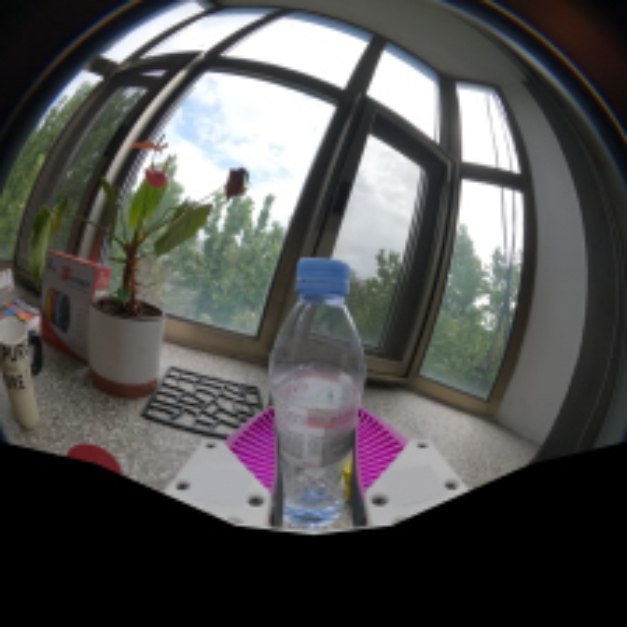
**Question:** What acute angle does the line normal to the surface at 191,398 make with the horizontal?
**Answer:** 89°.

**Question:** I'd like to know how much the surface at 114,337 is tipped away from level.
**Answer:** 88°.

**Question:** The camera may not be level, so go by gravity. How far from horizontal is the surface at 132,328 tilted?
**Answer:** 90°.

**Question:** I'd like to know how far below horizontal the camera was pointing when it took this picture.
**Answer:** 4°.

